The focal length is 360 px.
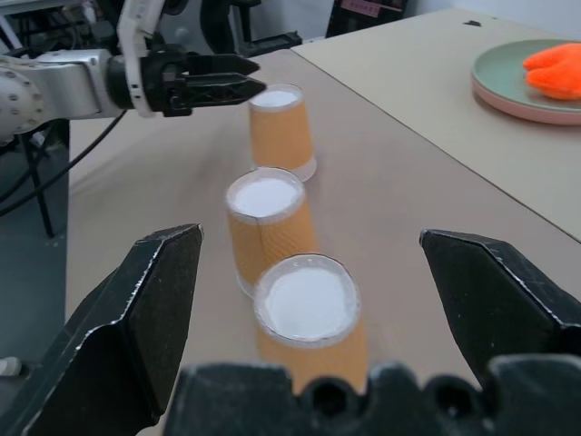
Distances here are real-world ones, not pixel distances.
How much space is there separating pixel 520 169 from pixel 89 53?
0.437m

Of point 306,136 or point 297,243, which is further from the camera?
point 306,136

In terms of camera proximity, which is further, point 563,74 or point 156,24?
point 563,74

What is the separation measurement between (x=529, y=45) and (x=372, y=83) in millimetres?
216

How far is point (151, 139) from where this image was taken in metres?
0.474

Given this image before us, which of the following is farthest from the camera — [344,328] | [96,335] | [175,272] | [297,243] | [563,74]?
[563,74]

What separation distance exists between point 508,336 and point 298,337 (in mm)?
97

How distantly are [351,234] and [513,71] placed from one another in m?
0.382

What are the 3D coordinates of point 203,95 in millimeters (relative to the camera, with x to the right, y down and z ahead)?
(-73, -109, 320)

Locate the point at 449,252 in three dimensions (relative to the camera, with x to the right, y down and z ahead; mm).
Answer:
(41, 9, 89)

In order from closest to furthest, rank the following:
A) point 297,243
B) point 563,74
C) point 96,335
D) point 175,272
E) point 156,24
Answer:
point 96,335 < point 175,272 < point 297,243 < point 156,24 < point 563,74

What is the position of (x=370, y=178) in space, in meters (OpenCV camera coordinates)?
(0.089, -0.041, 0.375)

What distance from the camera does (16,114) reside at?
0.316m

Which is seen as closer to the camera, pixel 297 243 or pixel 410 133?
pixel 297 243

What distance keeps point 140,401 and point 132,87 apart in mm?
314

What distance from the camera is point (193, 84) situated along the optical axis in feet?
1.036

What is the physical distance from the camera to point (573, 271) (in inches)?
10.56

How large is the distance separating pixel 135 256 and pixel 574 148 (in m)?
0.468

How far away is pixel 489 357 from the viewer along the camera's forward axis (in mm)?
73

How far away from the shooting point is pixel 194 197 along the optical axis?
1.237 ft

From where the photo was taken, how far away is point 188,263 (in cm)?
9.1

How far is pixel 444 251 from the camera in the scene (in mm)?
92

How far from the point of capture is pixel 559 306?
0.061 meters
